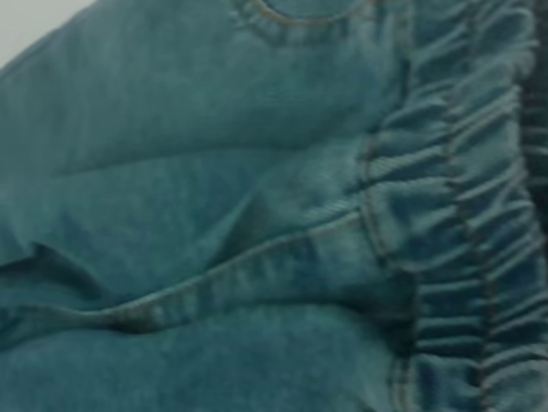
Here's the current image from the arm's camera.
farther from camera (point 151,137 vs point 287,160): point 151,137
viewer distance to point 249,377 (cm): 30
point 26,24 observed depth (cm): 52
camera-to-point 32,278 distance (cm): 39
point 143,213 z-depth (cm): 34
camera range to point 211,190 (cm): 31
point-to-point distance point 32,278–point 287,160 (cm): 15
